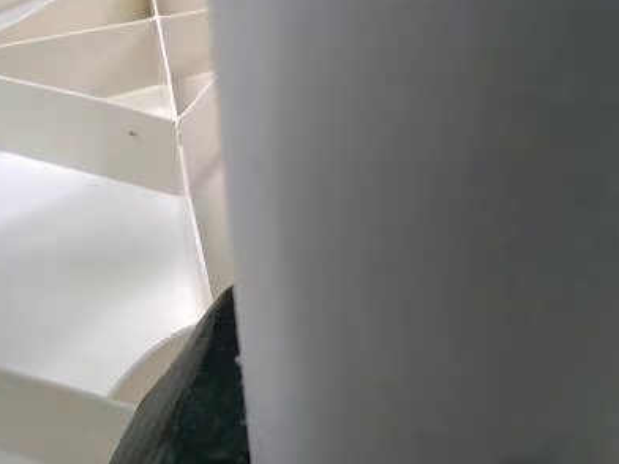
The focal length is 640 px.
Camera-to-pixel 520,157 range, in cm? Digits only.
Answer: 4.5
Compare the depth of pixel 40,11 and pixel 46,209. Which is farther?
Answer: pixel 40,11
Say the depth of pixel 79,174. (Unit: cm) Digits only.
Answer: 28.5
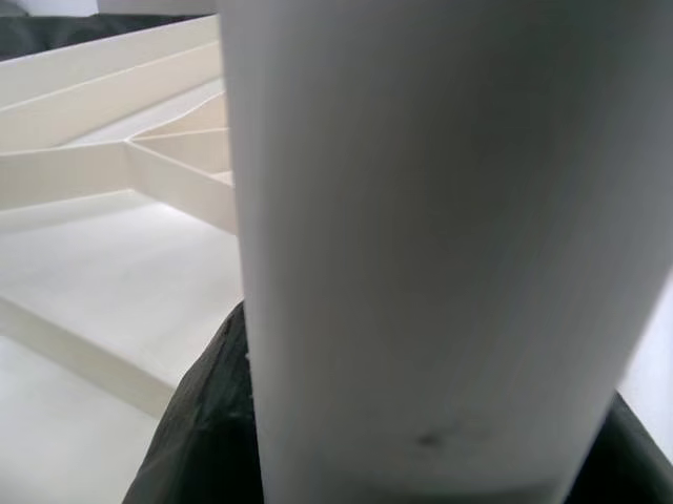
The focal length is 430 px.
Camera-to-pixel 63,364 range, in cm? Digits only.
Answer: 16.7
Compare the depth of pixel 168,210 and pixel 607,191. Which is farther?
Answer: pixel 168,210
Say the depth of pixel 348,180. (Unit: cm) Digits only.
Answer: 4.7
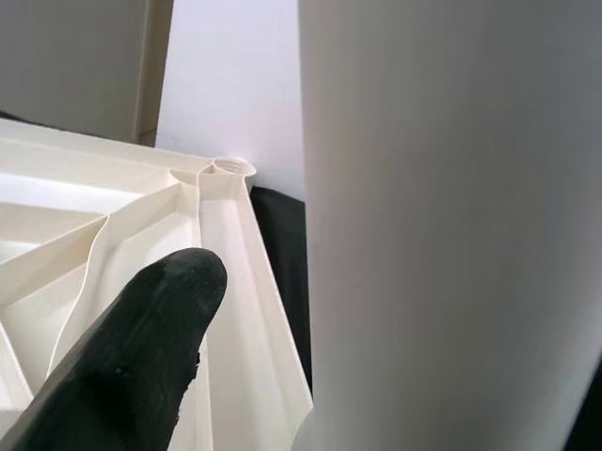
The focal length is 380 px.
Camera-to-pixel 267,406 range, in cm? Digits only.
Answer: 21.8
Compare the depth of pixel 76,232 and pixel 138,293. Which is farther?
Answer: pixel 76,232
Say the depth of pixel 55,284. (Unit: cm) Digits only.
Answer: 26.0
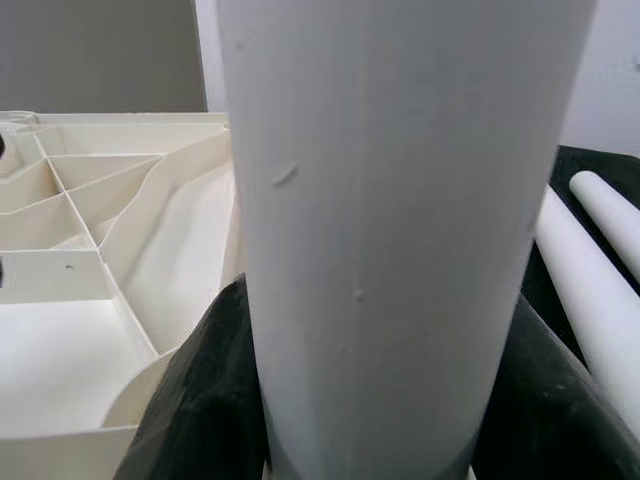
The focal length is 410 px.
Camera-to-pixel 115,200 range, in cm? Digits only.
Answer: 35.2
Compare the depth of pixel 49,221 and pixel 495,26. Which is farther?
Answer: pixel 49,221
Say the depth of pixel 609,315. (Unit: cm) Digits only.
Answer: 21.4
